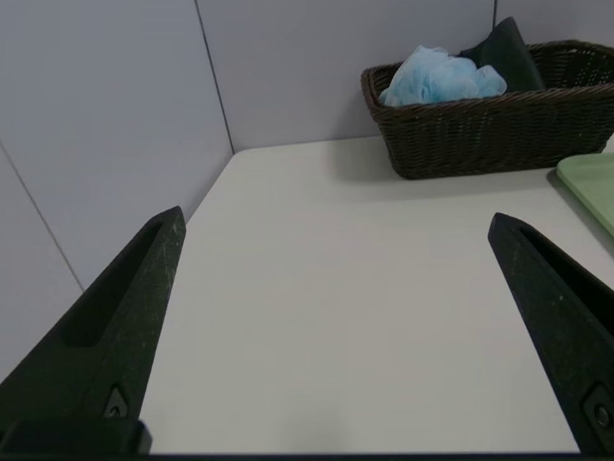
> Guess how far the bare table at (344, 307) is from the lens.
roughly 33.6 cm
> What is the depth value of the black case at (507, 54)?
roughly 49.8 cm
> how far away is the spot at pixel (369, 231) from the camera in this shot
roughly 42.4 cm
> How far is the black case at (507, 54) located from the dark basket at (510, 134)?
roughly 12.3 cm
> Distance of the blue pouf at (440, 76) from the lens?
roughly 43.7 cm
